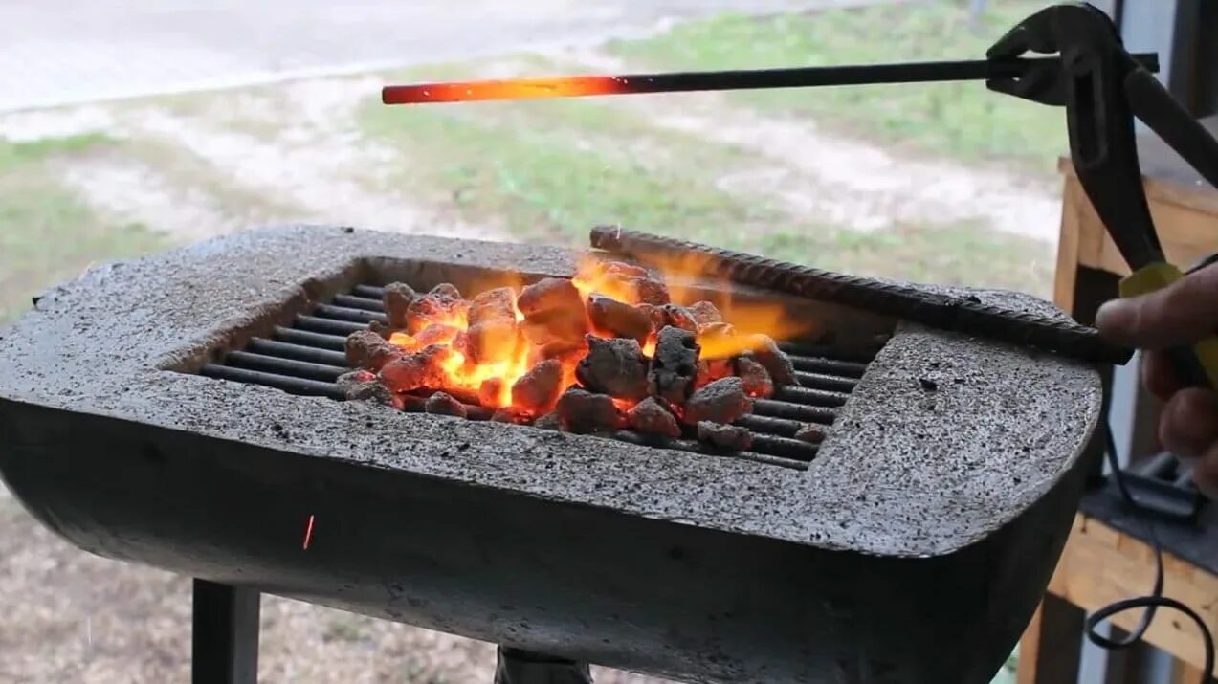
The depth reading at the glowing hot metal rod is 952 millimetres.
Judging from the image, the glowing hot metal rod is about 373 millimetres long.
